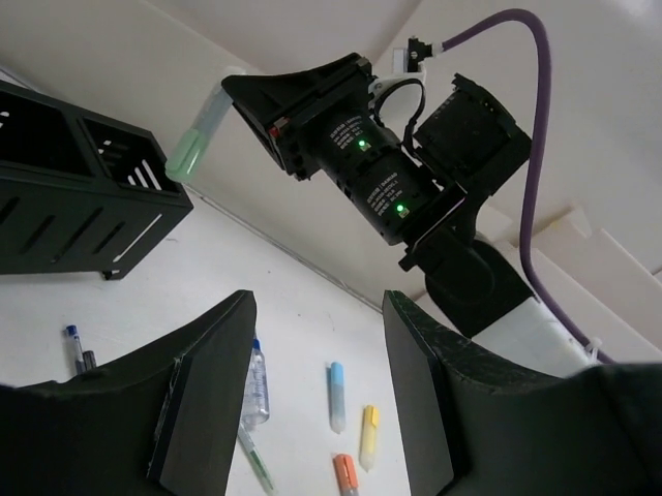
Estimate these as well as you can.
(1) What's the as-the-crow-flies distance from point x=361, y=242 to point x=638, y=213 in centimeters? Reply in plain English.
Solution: Taking depth into account, point x=361, y=242 and point x=638, y=213 are 62.9cm apart.
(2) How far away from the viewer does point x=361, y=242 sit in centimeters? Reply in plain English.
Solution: The camera's distance to point x=361, y=242 comes out to 91.0cm.
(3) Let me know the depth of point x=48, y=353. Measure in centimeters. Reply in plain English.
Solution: In this image, the depth of point x=48, y=353 is roughly 33.8cm.
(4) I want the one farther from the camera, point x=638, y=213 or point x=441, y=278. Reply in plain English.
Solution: Comparing point x=638, y=213 with point x=441, y=278, the object at greater depth is point x=638, y=213.
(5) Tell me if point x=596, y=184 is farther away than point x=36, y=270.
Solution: Yes.
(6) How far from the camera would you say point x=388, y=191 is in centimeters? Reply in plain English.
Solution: Point x=388, y=191 is at a depth of 28.9cm.
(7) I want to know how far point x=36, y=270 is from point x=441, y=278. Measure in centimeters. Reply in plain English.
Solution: The distance of point x=36, y=270 from point x=441, y=278 is about 33.7cm.
